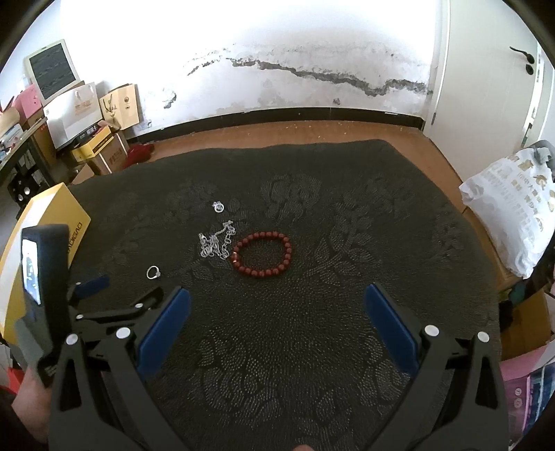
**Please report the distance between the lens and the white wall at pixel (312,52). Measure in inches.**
Somewhere near 39.7 in.

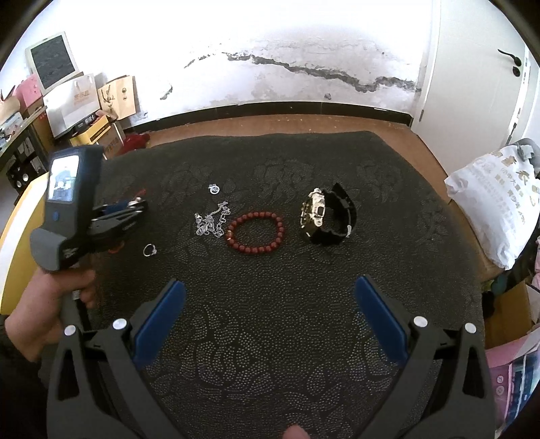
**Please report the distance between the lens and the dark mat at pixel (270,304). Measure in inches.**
Somewhere near 7.7 in.

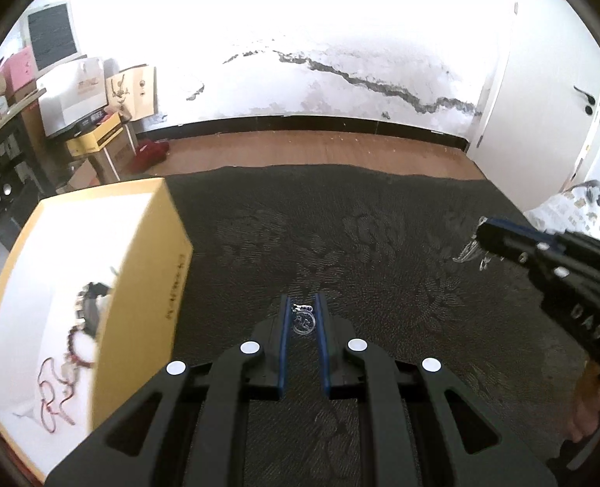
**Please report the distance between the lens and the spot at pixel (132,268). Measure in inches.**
Somewhere near 5.6 in.

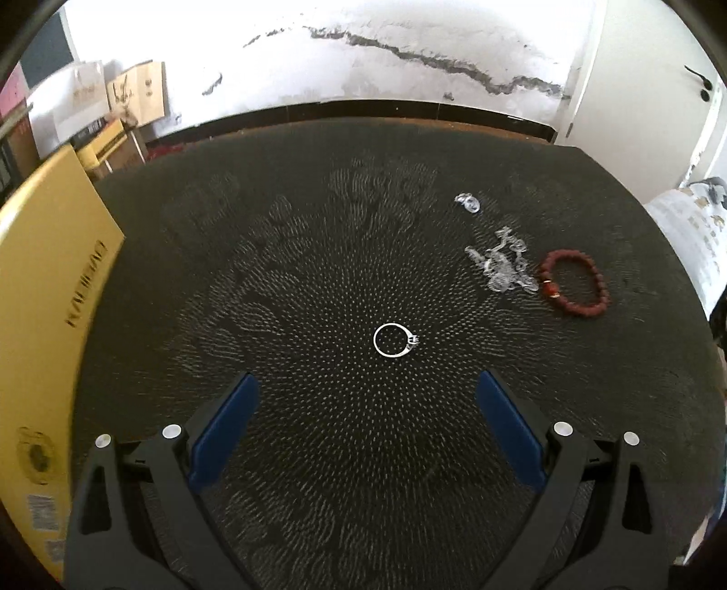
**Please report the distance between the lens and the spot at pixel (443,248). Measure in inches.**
Somewhere near 6.9 in.

